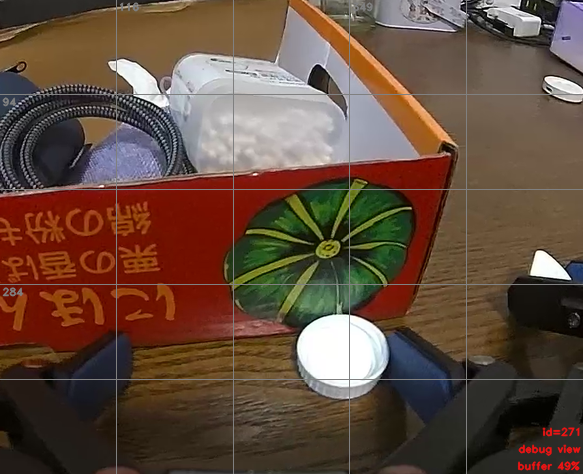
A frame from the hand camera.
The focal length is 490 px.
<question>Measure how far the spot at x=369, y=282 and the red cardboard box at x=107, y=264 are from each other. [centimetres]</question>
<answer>8.4</answer>
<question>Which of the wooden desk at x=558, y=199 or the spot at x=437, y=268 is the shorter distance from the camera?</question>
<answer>spot at x=437, y=268</answer>
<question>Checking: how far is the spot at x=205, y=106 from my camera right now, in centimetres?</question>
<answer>19.5</answer>
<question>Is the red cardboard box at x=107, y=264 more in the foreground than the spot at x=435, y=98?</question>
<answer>Yes</answer>
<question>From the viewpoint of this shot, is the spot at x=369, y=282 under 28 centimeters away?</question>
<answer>Yes</answer>
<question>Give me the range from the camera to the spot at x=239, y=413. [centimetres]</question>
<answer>14.7</answer>
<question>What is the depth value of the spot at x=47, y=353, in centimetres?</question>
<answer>15.6</answer>
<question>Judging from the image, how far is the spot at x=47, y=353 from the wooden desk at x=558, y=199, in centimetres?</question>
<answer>26.6</answer>
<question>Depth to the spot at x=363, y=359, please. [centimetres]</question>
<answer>15.5</answer>
